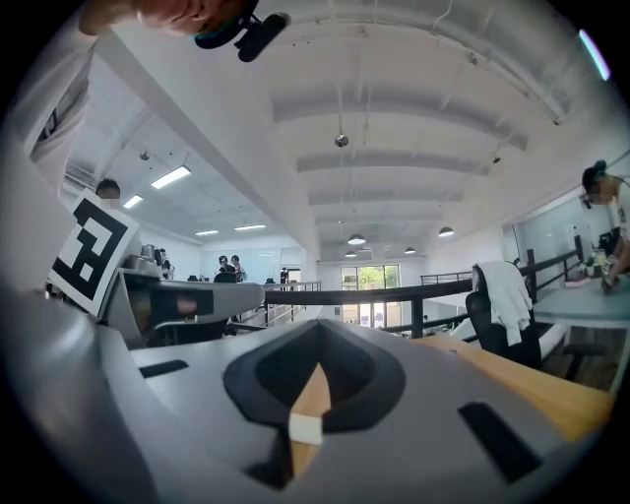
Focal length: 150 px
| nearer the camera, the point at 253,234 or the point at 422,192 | The point at 422,192. |
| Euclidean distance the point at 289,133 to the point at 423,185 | 12.1 ft. |
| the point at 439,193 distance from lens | 12.2 ft. |
